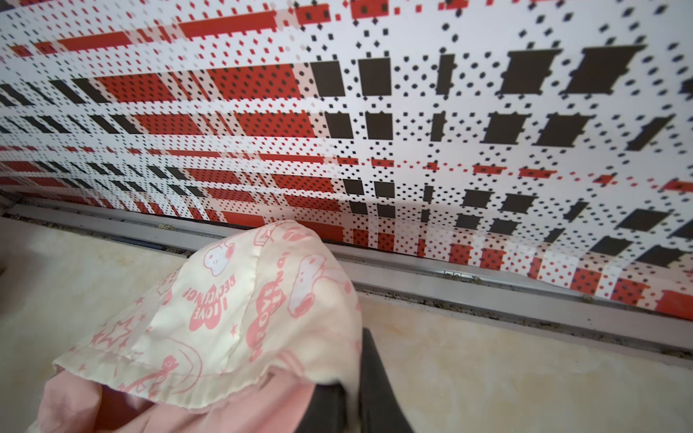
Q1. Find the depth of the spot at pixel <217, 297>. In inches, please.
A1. Approximately 6.5 inches

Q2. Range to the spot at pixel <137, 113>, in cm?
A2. Approximately 22.8 centimeters

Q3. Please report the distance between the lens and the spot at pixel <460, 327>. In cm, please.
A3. Approximately 21.2 centimeters

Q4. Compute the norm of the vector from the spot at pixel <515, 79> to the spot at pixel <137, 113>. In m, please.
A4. Approximately 0.306 meters

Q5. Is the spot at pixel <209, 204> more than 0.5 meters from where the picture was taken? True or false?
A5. False

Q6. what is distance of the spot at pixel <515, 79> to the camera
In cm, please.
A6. Approximately 13.0 centimeters

